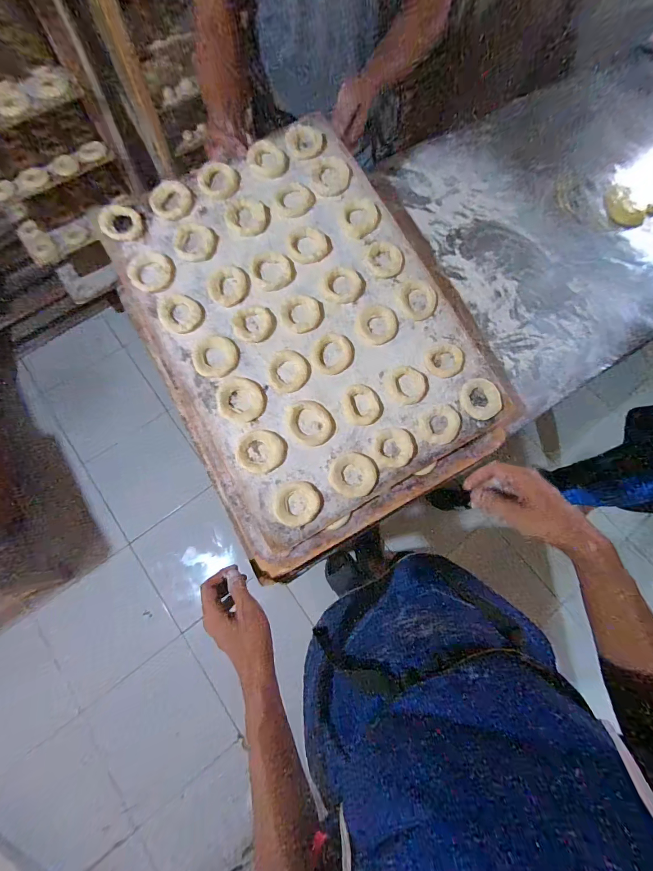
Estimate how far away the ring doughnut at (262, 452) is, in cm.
49.7
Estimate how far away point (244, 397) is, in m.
0.503
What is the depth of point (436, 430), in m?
0.510
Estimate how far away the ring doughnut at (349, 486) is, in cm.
49.6
